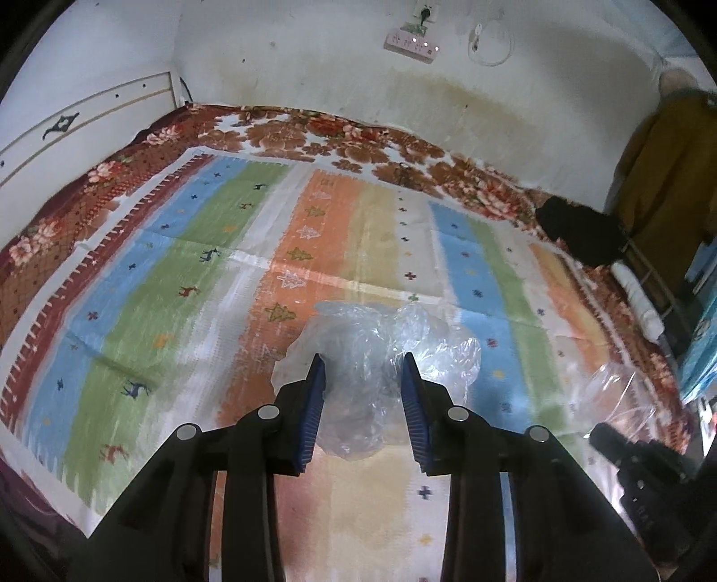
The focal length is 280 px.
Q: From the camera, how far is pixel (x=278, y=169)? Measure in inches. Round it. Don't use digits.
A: Twenty-five inches.
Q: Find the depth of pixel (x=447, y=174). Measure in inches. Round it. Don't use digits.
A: Thirty-four inches.
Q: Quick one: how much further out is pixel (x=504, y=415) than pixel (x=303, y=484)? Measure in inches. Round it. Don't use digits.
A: Four inches.
